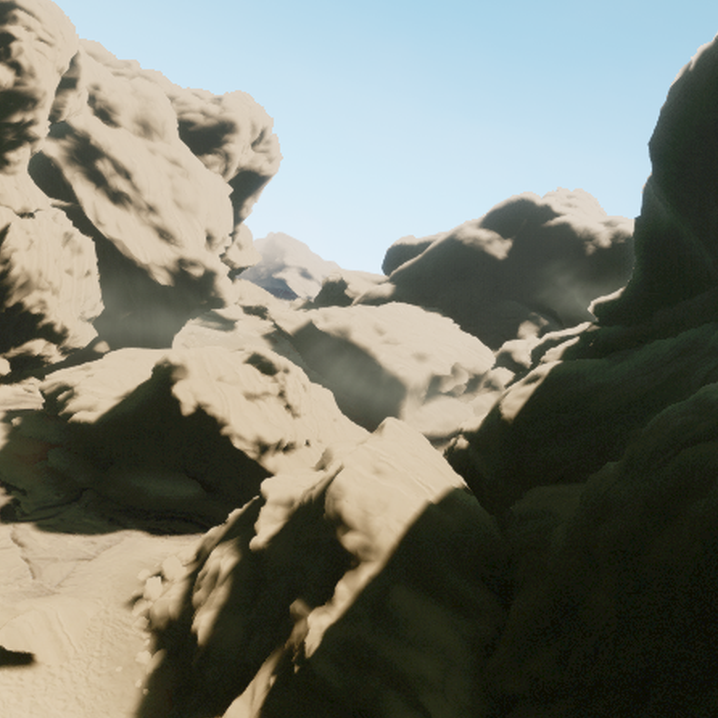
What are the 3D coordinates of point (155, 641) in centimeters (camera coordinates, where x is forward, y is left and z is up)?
(2614, 1006, -1409)

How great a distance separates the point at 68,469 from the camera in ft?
130

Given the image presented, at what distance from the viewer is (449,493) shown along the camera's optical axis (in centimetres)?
2675

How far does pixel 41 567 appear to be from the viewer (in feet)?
99.1

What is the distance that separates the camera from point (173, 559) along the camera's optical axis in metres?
30.7

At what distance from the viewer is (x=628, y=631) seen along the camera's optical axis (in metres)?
15.5

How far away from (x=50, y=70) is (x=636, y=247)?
58.4 meters

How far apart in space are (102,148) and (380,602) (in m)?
75.7

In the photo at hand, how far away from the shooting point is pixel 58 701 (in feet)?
75.1

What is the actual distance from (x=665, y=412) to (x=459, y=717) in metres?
12.8

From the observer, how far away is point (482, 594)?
75.7ft

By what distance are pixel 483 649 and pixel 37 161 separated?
268 ft

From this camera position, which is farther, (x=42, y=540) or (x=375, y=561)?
(x=42, y=540)

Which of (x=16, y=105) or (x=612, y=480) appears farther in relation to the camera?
(x=16, y=105)

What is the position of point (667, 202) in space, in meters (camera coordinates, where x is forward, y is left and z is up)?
(37.50, -23.15, 11.71)

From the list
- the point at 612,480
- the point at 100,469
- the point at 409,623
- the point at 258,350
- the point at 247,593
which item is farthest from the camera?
the point at 258,350

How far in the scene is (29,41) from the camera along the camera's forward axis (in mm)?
51498

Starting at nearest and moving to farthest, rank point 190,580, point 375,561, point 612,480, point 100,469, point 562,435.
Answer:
point 612,480 < point 375,561 < point 190,580 < point 562,435 < point 100,469

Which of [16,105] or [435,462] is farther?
[16,105]

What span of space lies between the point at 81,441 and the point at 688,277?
47.7 metres

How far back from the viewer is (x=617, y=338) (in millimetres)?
39653

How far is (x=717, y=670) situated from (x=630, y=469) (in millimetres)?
6482

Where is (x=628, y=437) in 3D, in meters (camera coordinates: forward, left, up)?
(26.88, -14.48, -4.19)
